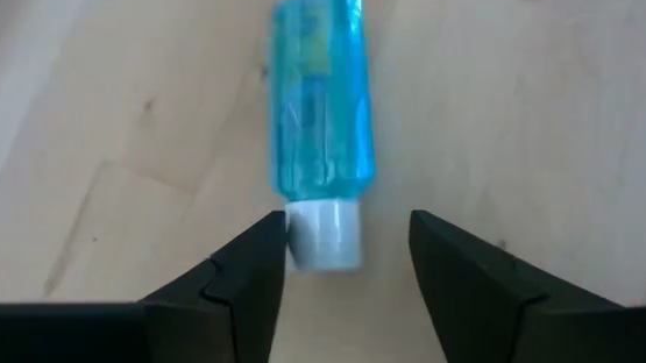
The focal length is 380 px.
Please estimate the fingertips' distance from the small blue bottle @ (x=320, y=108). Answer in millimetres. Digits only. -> 34
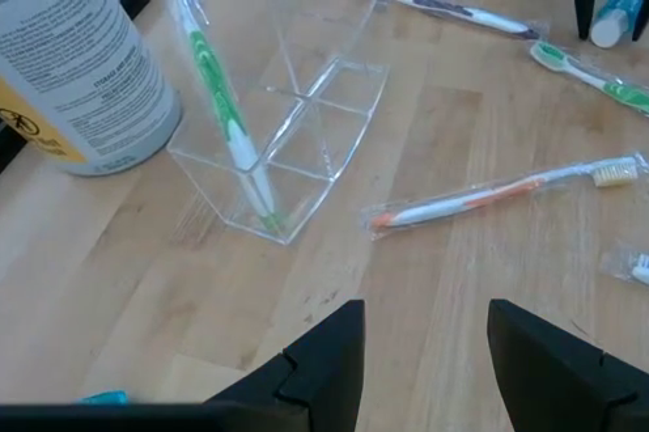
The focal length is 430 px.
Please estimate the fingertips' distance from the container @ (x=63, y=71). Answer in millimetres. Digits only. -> 269
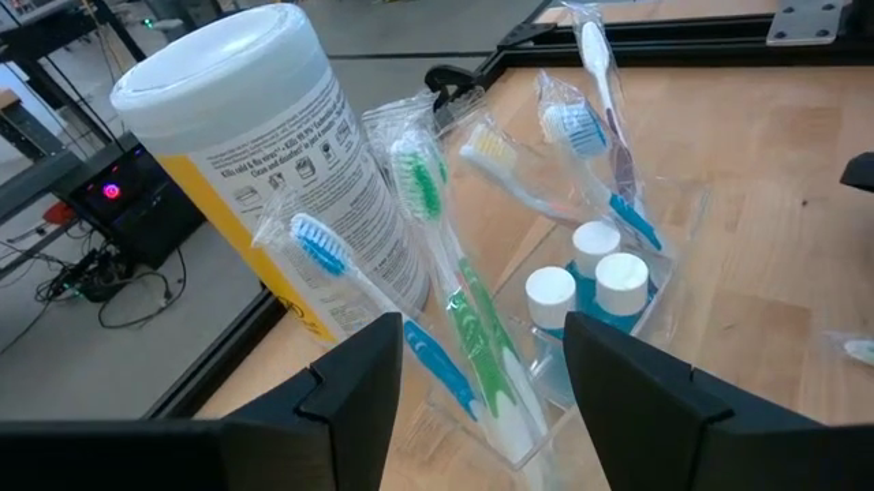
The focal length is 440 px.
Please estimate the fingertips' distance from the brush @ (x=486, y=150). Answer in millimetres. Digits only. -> 91
